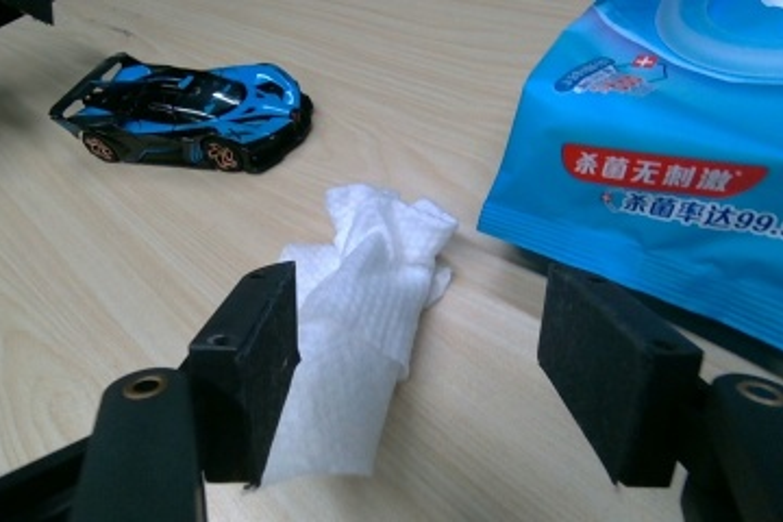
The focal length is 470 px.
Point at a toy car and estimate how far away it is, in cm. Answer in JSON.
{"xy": [222, 118], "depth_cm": 24.9}
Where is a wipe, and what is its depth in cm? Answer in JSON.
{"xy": [664, 188], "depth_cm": 13.2}
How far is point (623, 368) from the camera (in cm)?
7.2
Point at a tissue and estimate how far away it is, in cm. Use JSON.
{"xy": [373, 277], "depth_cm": 16.1}
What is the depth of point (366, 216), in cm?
17.8
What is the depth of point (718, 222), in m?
0.13
